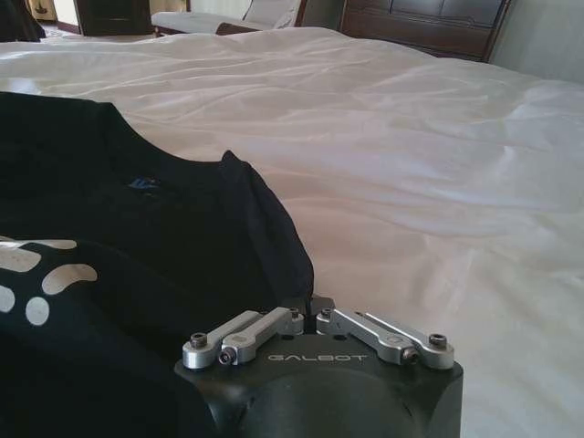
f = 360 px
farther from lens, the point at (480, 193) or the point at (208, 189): The point at (480, 193).
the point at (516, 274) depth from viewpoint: 279 mm.
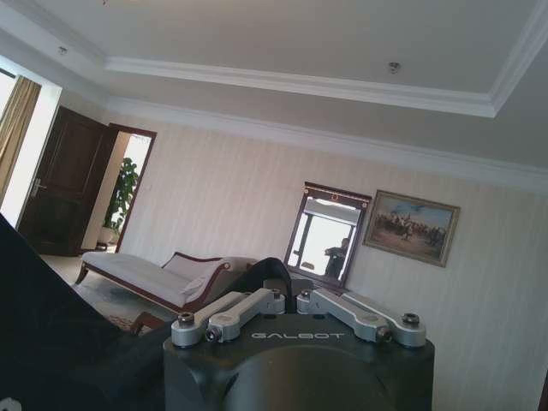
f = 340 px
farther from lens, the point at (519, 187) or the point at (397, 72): The point at (519, 187).
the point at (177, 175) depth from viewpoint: 4372 mm.
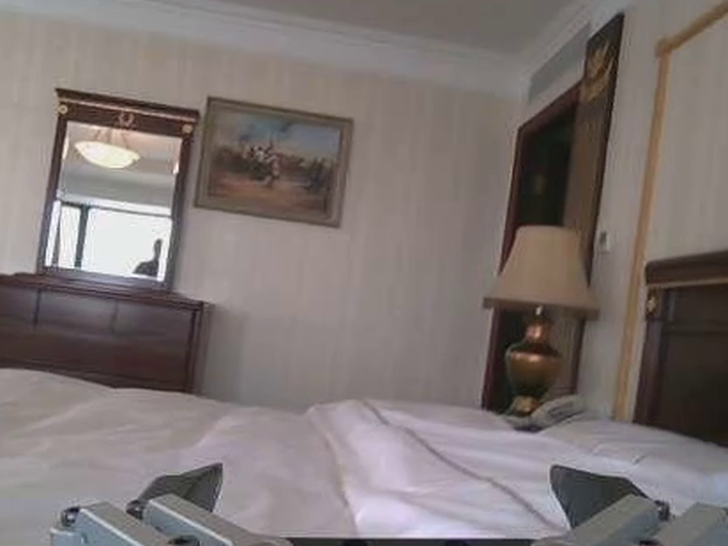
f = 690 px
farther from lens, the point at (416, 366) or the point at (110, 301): The point at (416, 366).
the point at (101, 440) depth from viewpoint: 1058 mm.
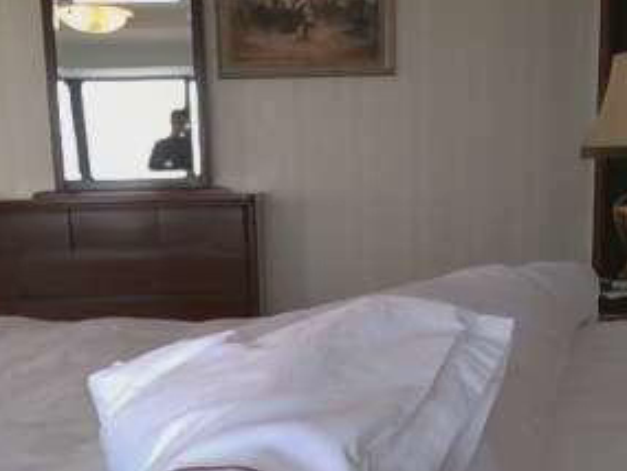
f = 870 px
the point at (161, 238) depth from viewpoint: 3576 mm.
